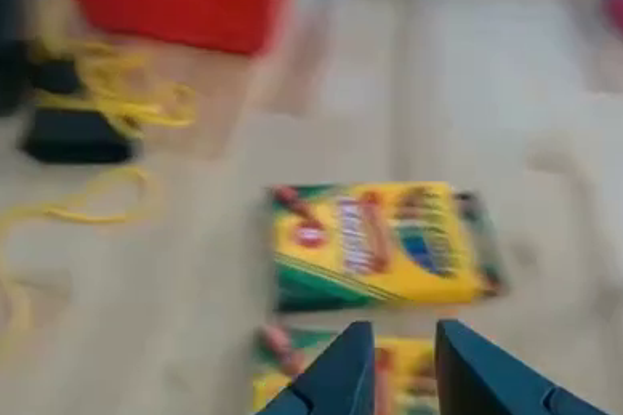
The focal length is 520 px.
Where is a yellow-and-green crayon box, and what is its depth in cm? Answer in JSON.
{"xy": [391, 245], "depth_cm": 25.9}
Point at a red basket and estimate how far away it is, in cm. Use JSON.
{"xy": [213, 13], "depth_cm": 31.7}
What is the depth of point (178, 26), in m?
0.327
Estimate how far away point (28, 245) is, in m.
0.244
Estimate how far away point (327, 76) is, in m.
0.351
